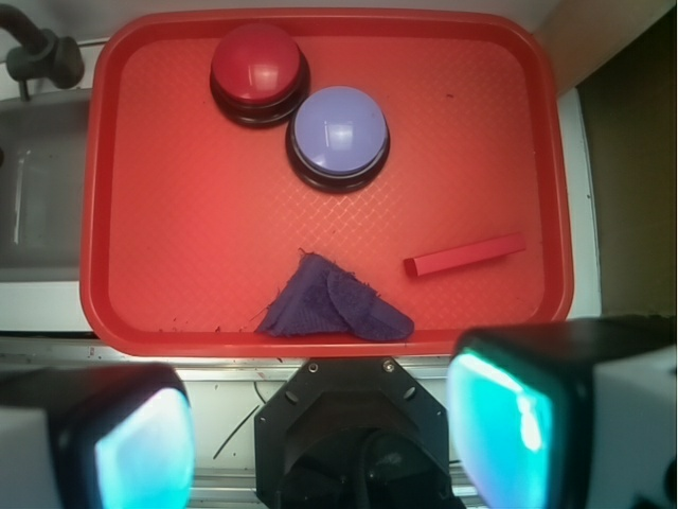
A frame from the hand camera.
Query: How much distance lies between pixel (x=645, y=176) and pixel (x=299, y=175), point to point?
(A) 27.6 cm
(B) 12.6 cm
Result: (A)
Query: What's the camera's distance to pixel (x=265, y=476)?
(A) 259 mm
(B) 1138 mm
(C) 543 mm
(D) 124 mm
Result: (A)
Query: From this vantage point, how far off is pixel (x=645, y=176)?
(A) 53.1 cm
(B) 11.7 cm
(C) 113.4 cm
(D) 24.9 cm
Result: (D)
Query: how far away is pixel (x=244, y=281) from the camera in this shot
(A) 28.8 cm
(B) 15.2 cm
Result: (A)
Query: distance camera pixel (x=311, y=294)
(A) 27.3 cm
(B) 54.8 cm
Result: (A)
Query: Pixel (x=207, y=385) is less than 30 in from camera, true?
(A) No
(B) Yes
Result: (B)
